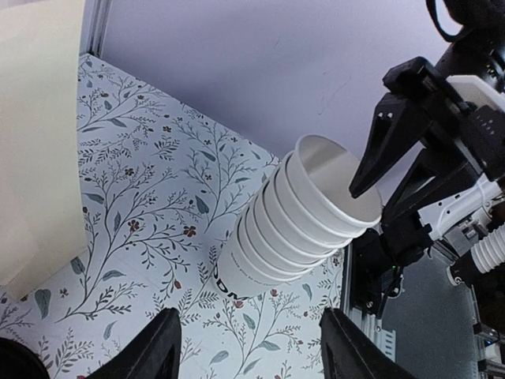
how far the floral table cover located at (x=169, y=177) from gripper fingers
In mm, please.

333 mm

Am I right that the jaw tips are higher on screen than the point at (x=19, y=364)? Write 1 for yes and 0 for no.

1

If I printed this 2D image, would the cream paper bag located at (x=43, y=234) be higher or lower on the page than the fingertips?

Higher

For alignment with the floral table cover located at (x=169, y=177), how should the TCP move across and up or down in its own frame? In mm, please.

Left 124 mm; down 72 mm

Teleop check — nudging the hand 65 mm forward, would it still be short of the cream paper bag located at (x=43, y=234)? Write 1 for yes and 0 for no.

1

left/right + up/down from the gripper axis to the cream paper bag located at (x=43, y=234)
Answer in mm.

Left 179 mm; down 29 mm

